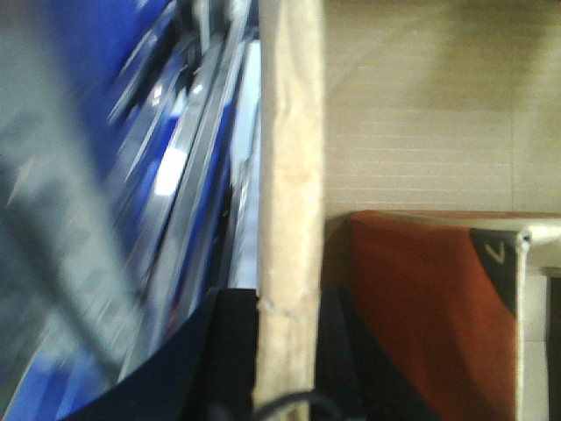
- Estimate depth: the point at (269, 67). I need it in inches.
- The point at (269, 67) sits about 3.2 inches away.
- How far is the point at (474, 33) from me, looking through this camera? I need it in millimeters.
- 271 millimeters.
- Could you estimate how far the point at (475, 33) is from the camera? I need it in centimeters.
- Roughly 27.1 centimeters.
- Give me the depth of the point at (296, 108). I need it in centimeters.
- I'd estimate 7.8 centimeters.
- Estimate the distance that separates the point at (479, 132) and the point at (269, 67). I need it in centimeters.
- The distance is about 23.0 centimeters.
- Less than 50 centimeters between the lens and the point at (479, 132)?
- yes
